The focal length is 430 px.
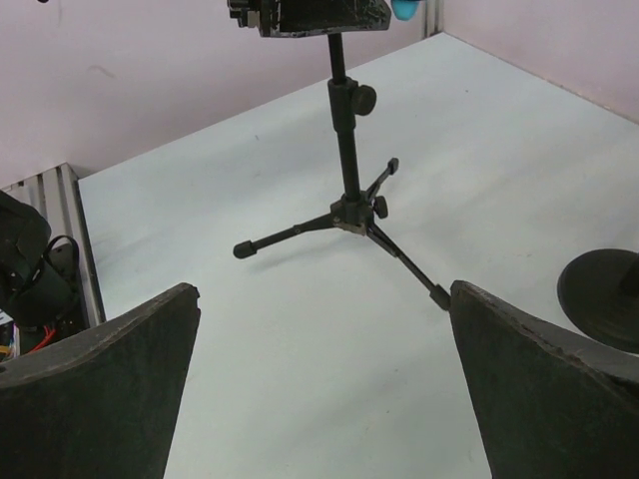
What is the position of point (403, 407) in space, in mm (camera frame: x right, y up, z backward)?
(72, -144, -366)

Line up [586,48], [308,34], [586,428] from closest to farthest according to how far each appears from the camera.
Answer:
[586,428] < [308,34] < [586,48]

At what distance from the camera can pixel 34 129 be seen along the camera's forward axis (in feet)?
2.137

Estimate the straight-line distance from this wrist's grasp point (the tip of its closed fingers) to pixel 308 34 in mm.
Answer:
181

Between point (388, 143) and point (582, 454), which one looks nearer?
point (582, 454)

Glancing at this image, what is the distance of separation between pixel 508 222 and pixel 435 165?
5.08 inches

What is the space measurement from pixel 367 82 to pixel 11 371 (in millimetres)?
732

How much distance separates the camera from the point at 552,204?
1.615ft

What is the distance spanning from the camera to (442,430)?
1.145 feet

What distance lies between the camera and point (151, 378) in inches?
4.30

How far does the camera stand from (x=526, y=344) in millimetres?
94

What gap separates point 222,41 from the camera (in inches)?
27.46

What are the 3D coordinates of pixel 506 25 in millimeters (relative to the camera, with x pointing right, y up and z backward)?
(312, 357, -708)

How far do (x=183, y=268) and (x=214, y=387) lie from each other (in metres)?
0.161

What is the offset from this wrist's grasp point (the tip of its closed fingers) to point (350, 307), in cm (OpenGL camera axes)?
(3.1, -5.2, -29.1)

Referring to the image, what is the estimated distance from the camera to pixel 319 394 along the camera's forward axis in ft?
1.264

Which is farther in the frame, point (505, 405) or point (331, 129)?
point (331, 129)

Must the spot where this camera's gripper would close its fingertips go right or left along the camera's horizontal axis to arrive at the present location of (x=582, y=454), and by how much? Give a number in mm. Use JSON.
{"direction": "right", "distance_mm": 44}

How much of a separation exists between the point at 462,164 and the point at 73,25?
1.852 ft

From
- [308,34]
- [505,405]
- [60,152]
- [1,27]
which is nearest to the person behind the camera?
[505,405]

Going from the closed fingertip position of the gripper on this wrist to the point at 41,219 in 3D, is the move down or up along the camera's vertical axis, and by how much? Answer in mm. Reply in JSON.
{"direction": "up", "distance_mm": 38}

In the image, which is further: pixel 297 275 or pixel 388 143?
pixel 388 143

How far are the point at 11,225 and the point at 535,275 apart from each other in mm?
510

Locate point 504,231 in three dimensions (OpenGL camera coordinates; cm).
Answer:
(20.7, 0.9, -47.6)

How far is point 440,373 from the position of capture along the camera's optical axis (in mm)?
380

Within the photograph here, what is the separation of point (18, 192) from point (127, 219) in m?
0.224

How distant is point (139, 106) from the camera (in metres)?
0.700
